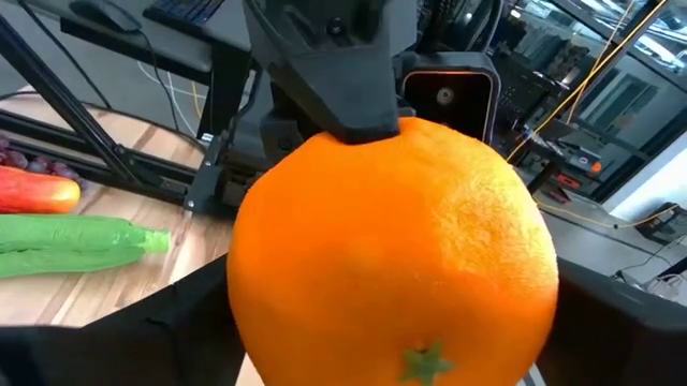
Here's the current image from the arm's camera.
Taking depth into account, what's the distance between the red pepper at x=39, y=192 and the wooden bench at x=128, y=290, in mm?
144 mm
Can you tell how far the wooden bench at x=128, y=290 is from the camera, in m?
0.40 m
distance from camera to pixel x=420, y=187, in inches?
3 in
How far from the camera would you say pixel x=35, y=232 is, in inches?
14 in
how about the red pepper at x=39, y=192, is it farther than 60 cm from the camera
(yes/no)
No
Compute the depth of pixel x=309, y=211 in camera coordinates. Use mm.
69 mm
